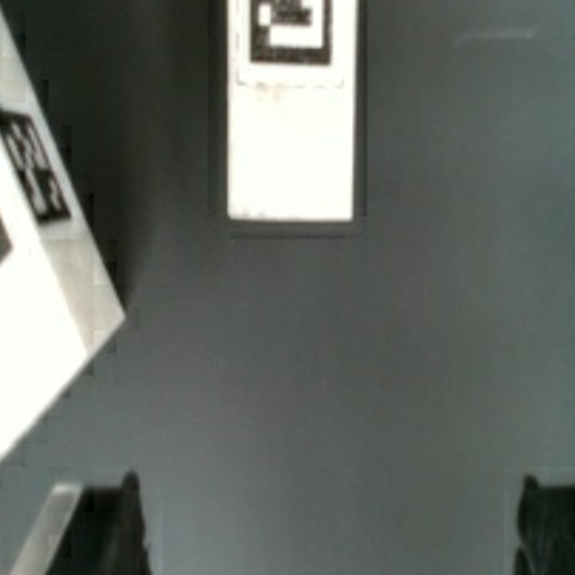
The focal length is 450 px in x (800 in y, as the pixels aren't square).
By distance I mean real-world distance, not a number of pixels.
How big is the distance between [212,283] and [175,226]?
0.048 ft

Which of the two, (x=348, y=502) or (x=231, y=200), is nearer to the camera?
(x=231, y=200)

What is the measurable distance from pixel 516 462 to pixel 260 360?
0.283 ft

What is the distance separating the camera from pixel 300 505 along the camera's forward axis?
14.6 cm

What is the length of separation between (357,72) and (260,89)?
4.2cm

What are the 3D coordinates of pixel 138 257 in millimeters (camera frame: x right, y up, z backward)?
(-45, 5, -138)

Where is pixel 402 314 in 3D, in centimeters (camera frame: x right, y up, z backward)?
(3.6, -0.5, -14.1)

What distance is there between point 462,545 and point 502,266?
0.05m

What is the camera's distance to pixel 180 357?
0.14m

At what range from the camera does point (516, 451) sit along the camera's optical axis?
5.75 inches

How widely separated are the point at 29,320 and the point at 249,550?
0.248 feet

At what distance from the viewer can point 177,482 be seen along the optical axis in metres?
0.14

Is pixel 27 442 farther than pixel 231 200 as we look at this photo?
Yes

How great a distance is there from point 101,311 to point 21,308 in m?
0.02

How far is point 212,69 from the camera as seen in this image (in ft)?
0.44

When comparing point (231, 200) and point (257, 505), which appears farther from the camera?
point (257, 505)

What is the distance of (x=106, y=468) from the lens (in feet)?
0.47

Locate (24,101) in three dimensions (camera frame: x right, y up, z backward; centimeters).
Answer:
(-7.2, 2.9, -12.6)

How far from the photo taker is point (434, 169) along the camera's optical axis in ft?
0.45

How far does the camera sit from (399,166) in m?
0.14

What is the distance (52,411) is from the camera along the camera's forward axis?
0.14m
